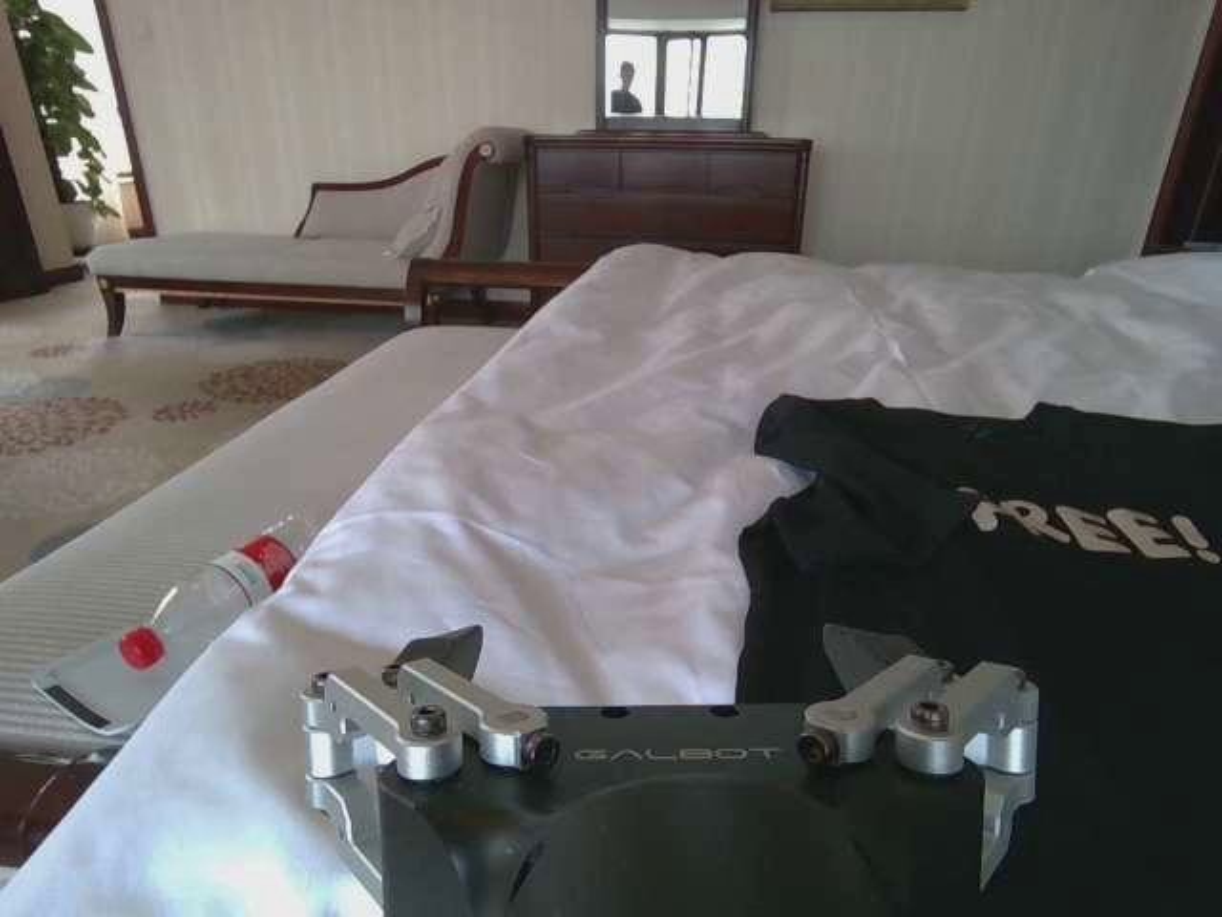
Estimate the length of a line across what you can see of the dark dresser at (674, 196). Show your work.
True span ≈ 113.1 cm
Opposite edges: (529, 196), (804, 196)
Apparent span = 804 - 529 = 275 px
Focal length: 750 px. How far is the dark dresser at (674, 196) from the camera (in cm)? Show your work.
Distance = focal length · true span / apparent span = 750 · 113.1 / 275 = 308.5 cm
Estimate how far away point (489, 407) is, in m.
0.680
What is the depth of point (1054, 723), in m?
0.349
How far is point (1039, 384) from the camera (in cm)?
82.5
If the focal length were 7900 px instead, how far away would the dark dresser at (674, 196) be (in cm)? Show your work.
Distance = focal length · true span / apparent span = 7900 · 113.1 / 275 = 3249.1 cm
